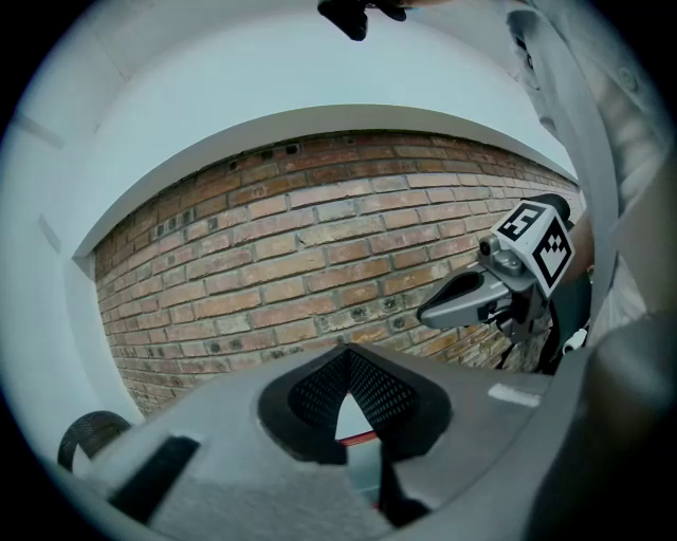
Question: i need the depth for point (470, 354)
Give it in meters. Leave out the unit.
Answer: 0.464

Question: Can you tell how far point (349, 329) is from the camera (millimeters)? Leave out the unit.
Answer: 426

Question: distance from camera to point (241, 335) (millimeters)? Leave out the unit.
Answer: 391

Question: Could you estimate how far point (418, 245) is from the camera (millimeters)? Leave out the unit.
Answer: 450

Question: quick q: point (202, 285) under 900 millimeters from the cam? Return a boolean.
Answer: True

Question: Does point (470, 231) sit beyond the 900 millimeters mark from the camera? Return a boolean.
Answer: False

